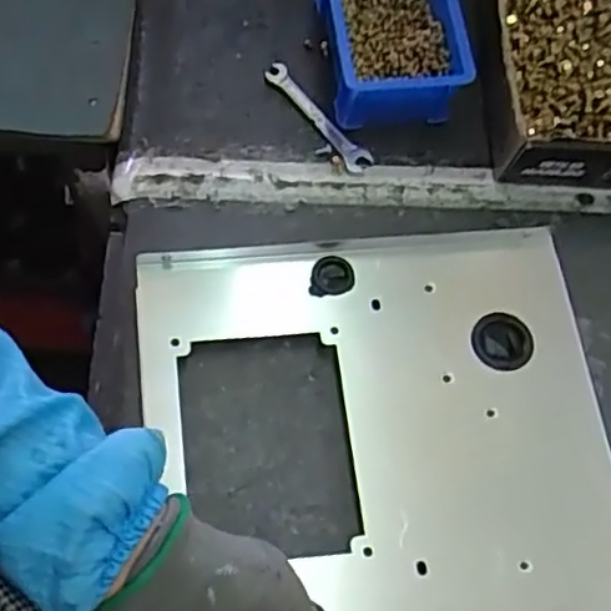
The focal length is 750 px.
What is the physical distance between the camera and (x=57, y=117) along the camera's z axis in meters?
0.591

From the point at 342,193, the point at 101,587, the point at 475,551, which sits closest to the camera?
the point at 101,587

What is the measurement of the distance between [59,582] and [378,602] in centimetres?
22.1

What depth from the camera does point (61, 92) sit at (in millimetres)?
600

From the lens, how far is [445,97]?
2.020ft

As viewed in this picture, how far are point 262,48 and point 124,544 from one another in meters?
0.449

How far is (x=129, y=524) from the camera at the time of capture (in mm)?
343

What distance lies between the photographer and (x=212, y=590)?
352 millimetres

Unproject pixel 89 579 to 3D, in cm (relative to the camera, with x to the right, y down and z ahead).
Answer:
(-9.7, 12.3, 32.3)

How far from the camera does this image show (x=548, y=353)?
0.543 meters

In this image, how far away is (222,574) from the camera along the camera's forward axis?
0.354 meters

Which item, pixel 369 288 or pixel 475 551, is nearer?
pixel 475 551

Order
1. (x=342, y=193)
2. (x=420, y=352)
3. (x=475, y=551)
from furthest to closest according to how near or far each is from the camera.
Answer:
1. (x=342, y=193)
2. (x=420, y=352)
3. (x=475, y=551)

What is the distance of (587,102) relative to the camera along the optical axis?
25.08 inches

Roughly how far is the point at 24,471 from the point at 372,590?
9.44 inches

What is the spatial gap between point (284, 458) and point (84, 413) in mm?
176

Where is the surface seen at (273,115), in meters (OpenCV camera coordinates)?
(-0.027, -0.153, 0.622)

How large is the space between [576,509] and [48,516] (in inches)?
13.55

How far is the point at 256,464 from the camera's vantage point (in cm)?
49.8

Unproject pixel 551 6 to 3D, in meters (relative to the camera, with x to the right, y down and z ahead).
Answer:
(0.202, -0.246, 0.666)

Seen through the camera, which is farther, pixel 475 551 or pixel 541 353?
pixel 541 353

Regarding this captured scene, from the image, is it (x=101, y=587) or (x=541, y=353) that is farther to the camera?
(x=541, y=353)

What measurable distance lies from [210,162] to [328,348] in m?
0.181
